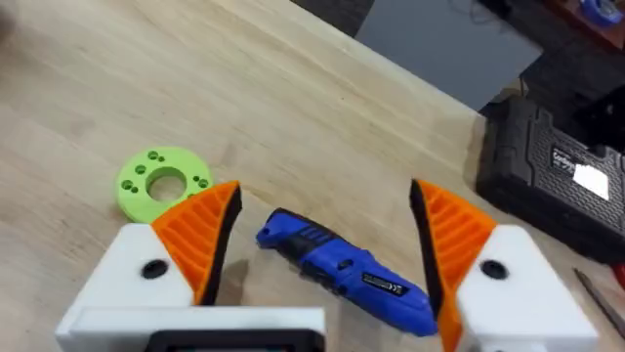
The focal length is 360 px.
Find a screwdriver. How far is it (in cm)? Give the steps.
Position in the image: (344, 272)
Endpoints: (339, 296), (366, 250)
Apparent size = √((366 − 339)² + (296 − 250)²) = 53 px
True size ≈ 5.3 cm
Depth = focal length × true size / apparent size = 360 × 5.3 / 53 = 36.0 cm
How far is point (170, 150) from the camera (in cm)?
36.9
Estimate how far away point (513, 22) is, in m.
1.297
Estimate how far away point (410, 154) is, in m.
0.492
